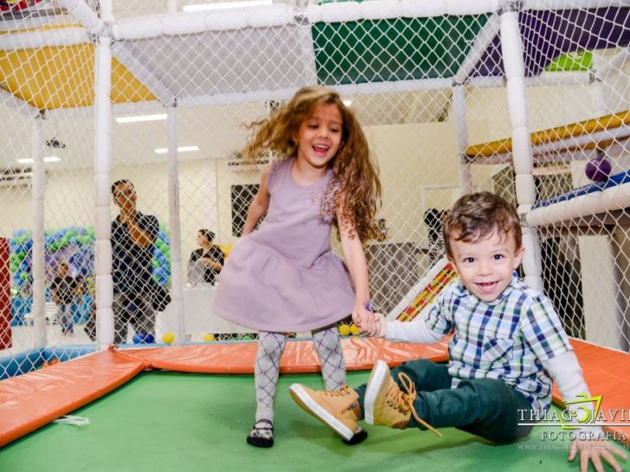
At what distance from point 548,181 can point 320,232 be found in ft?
6.83

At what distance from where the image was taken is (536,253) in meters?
1.59

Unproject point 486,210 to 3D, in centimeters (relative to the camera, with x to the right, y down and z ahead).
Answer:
(30, -4, 78)

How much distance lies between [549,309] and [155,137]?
5724 millimetres

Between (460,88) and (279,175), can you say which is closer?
(279,175)

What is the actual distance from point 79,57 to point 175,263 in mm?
955

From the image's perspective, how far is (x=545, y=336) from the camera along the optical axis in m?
0.73

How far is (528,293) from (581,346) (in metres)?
0.82

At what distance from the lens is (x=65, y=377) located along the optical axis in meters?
1.26

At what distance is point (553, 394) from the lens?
38.4 inches

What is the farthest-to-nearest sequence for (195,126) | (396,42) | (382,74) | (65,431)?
1. (195,126)
2. (382,74)
3. (396,42)
4. (65,431)

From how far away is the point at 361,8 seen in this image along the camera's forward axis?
5.53 feet

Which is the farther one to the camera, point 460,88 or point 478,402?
point 460,88

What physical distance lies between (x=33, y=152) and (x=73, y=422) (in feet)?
5.83

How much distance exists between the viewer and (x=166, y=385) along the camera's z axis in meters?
1.34

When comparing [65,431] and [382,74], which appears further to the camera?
[382,74]

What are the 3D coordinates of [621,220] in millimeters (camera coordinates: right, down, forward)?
(880, -43, 1288)

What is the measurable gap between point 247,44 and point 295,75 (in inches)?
14.1

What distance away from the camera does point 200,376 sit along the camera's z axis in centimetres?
143

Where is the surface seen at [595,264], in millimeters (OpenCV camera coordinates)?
(1320, 132, 2112)

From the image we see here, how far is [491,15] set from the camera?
168 centimetres

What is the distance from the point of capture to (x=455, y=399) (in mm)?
704

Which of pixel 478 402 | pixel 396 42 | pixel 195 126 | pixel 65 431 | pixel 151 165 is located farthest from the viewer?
pixel 151 165
